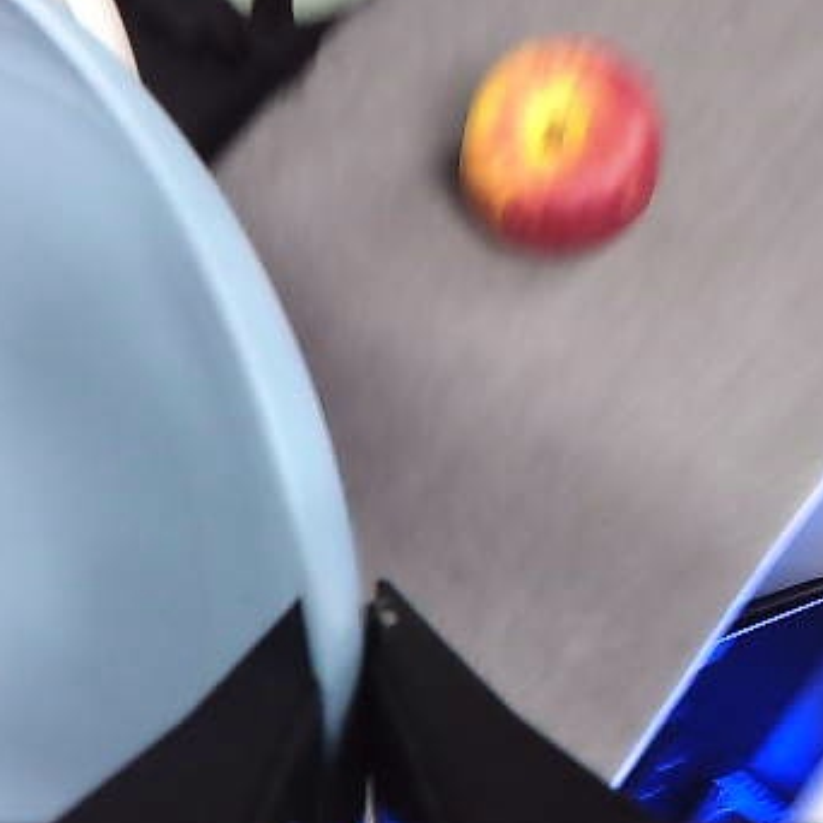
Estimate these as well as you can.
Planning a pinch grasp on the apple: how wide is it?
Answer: It measures about 7.1cm.
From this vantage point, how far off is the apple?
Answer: The apple sits about 39.9cm away.
